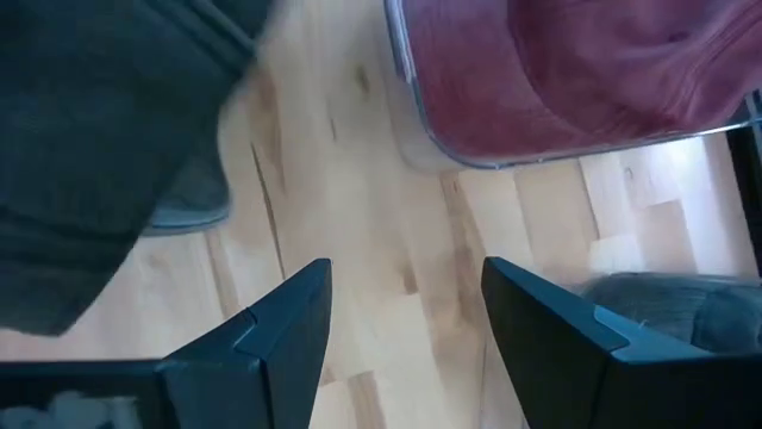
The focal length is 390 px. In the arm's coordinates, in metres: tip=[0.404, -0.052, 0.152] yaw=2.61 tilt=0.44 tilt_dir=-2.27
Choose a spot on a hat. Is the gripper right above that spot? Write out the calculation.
Hat: at (556, 78)
Where the gripper would land: (375, 257)
Gap right in the image ≈ 0.096 m
Gap up in the image ≈ 0.103 m
Image right, in the arm's axes = (cos(yaw), sin(yaw)) = (cos(2.61), sin(2.61)) = (-0.862, 0.507)
Image up, in the arm's axes = (-sin(yaw), cos(yaw)) = (-0.507, -0.862)
Move = gap right × image right + gap up × image up = 0.096 × (-0.862, 0.507) + 0.103 × (-0.507, -0.862) = (-0.135, -0.040) m
New position = tip + move = (0.404, -0.052) + (-0.135, -0.040) = (0.269, -0.092) m
Distance to move = √((-0.135)² + (-0.040)²) = 0.141 m
Lined up (within 0.02 m)? 0.141 ≥ 0.02, so no
